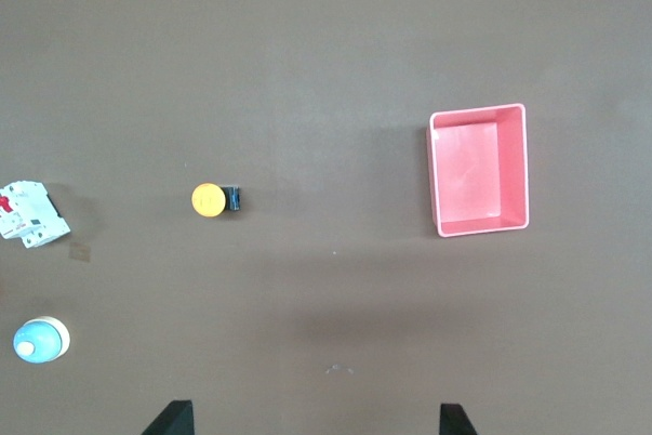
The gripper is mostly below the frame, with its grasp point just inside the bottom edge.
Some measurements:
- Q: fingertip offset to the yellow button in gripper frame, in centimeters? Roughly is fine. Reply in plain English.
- I can touch the yellow button with my fingertips by moving 15 cm to the left, 10 cm up and 33 cm forward.
